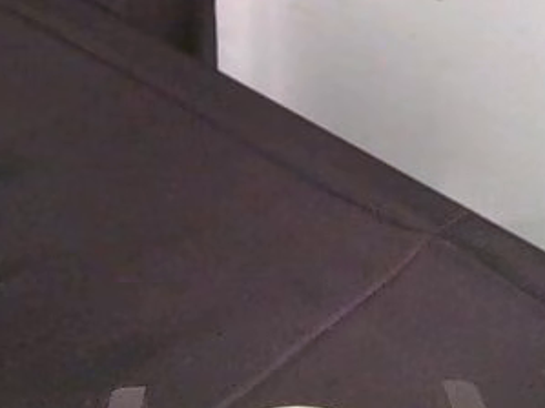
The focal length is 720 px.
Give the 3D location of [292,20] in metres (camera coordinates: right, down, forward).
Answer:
(0.024, -0.227, 0.882)

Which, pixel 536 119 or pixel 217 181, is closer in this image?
pixel 217 181

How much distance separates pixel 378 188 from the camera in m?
0.455

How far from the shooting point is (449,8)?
0.703 meters

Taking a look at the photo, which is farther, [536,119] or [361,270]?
[536,119]

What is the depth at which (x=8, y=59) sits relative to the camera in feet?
1.926

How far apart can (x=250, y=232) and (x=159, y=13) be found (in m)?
0.462

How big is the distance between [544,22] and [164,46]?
332mm

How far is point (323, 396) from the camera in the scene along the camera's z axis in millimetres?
335

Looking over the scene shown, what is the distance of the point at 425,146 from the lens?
0.804 meters

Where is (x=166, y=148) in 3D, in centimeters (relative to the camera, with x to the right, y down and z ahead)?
(-7.3, -3.8, 48.9)

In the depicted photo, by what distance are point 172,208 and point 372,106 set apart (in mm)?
454

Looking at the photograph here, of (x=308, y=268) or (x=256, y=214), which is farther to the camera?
(x=256, y=214)

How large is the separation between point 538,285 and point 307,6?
553 mm

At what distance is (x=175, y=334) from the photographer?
0.362m

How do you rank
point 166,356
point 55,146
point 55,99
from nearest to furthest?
point 166,356
point 55,146
point 55,99

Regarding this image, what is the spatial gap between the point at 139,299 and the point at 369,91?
522mm

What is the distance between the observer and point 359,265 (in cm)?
40.2

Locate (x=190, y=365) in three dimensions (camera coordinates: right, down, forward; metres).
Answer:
(-0.040, 0.078, 0.348)

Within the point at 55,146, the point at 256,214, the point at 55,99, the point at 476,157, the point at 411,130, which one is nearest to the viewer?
the point at 256,214

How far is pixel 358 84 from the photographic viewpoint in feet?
2.771

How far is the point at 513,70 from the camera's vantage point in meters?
0.677

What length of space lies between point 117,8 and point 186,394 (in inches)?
23.82
